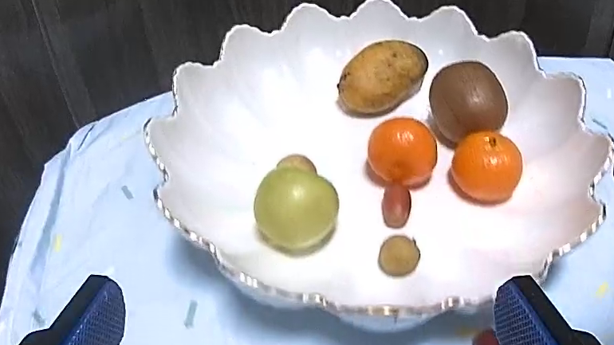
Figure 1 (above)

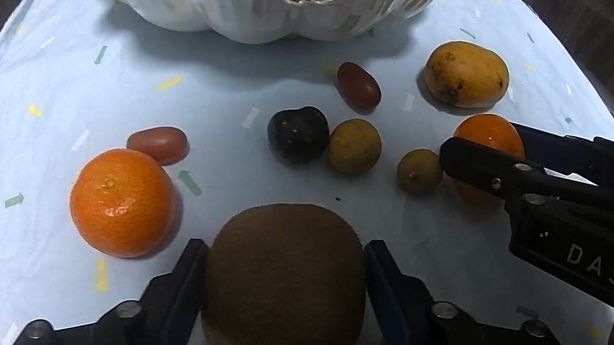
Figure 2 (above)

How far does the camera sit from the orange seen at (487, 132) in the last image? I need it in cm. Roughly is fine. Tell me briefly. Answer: Around 14 centimetres.
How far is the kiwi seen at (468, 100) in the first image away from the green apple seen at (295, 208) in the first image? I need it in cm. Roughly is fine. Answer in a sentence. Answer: I get 14 centimetres.
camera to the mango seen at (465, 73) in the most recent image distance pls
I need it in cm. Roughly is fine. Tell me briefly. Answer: Roughly 17 centimetres.
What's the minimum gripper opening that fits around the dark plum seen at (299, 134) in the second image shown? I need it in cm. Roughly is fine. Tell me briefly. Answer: Around 3 centimetres, I'd say.
